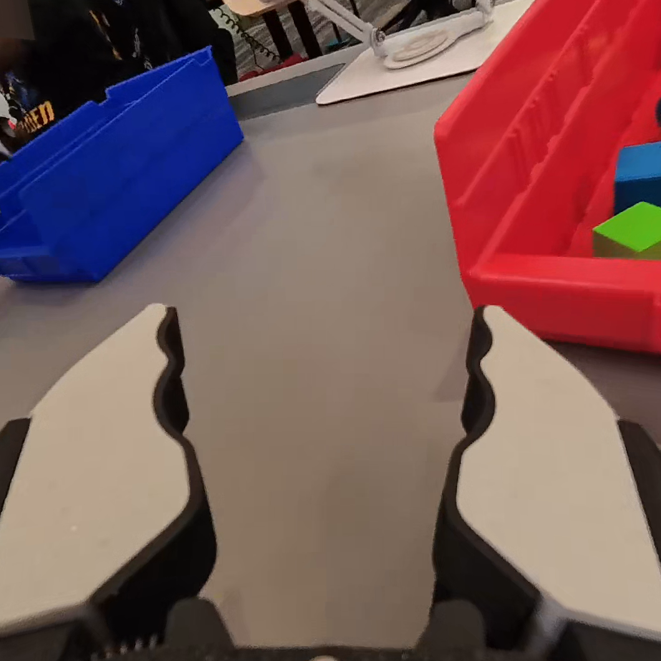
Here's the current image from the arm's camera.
pixel (496, 385) camera distance (millimetres) ... 96
depth reading for pixel (383, 179) (millimetres) ... 395
depth to pixel (634, 153) (millimetres) ... 234
